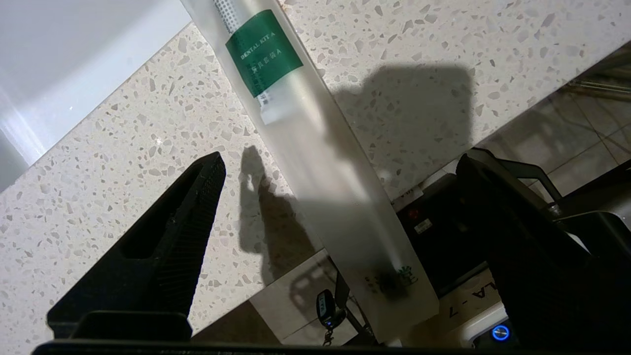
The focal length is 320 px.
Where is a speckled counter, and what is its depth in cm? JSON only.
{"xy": [98, 187], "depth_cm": 18.0}
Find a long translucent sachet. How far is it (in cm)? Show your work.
Location: (315, 148)
Endpoints: (282, 173), (353, 133)
Span in pixels = sqrt((353 - 282)^2 + (173 - 133)^2) = 81 px
Physical span: about 4.0 cm
Depth = focal length * physical span / span in pixels = 320 * 4.0 / 81 = 15.8 cm
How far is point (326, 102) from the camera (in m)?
0.15
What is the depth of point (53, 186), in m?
0.18
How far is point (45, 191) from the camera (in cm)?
18.3
